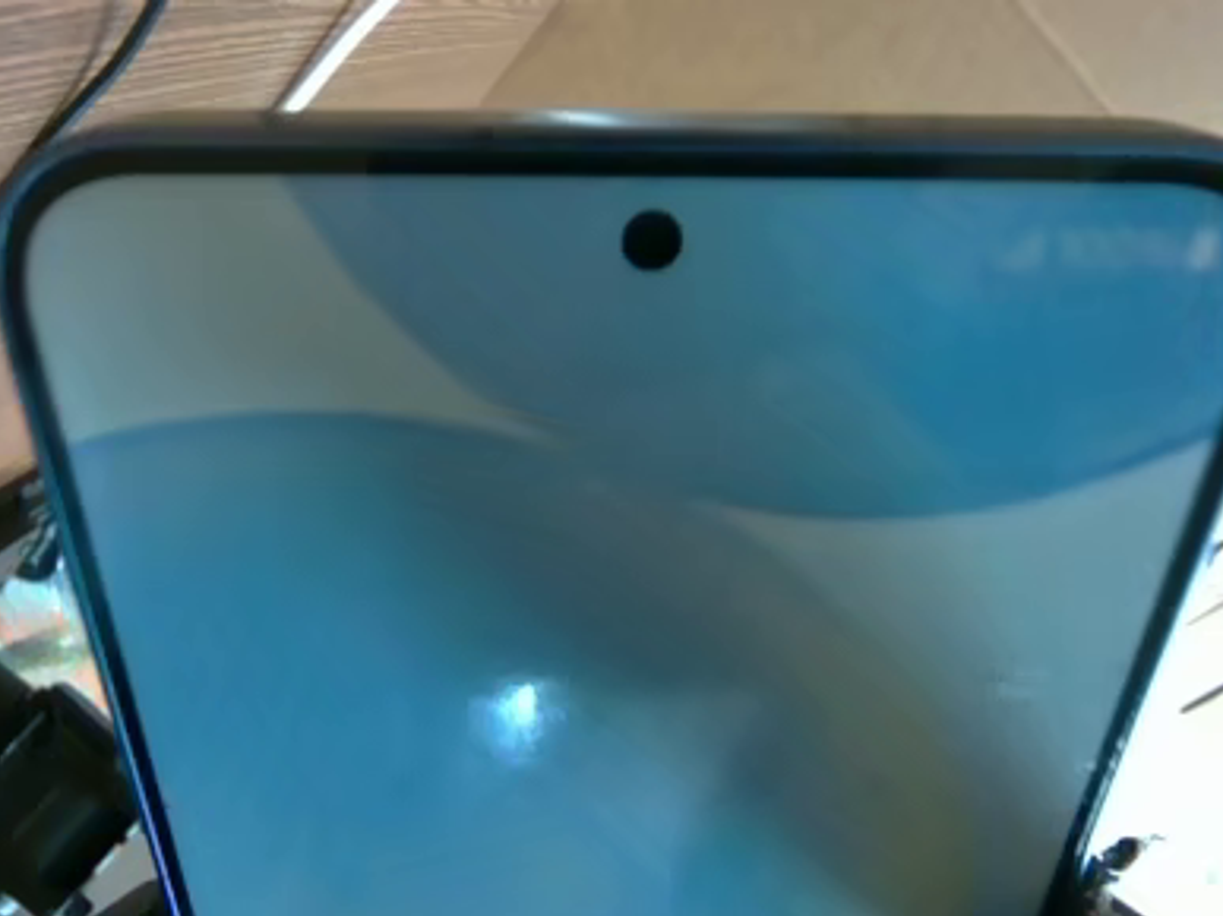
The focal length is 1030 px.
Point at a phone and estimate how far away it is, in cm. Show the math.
Location: (636, 462)
Edge pixels: (90, 628), (1167, 628)
Span in pixels = 1167 - 90 = 1077 px
Physical span ≈ 7.5 cm
Distance from the camera = focal length × physical span / span in pixels = 1030 × 7.5 / 1077 = 7.2 cm
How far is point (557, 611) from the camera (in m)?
0.071
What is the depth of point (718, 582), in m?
0.070
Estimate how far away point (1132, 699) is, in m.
0.075
